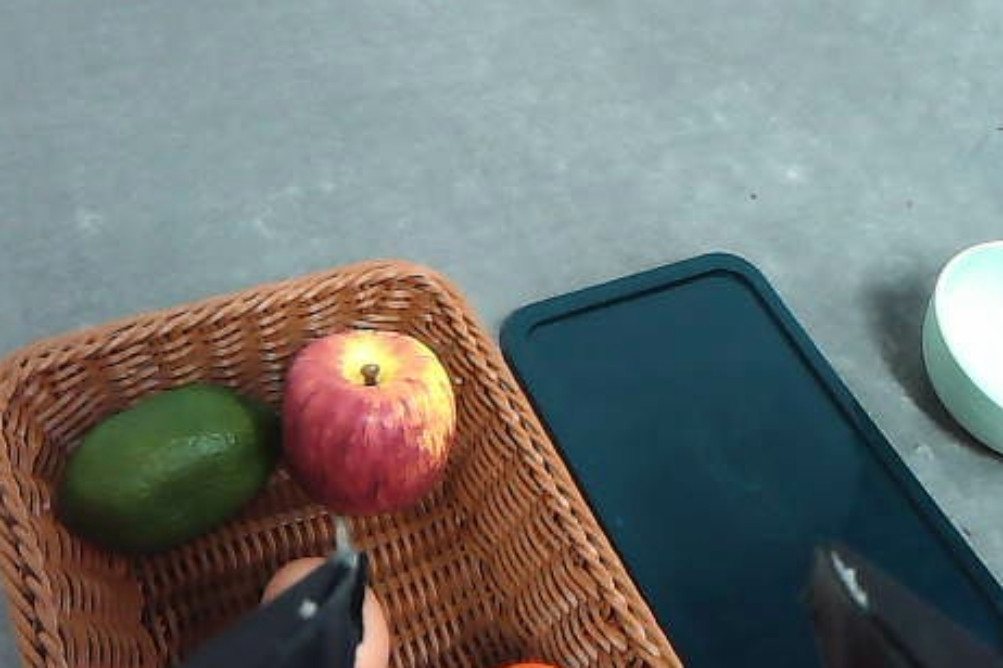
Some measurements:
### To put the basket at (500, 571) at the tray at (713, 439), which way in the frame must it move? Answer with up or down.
up

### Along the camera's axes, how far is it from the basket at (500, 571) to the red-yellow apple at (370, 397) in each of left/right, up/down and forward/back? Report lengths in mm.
left: 47, up: 76, back: 34

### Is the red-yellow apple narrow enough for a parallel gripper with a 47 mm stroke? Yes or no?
no

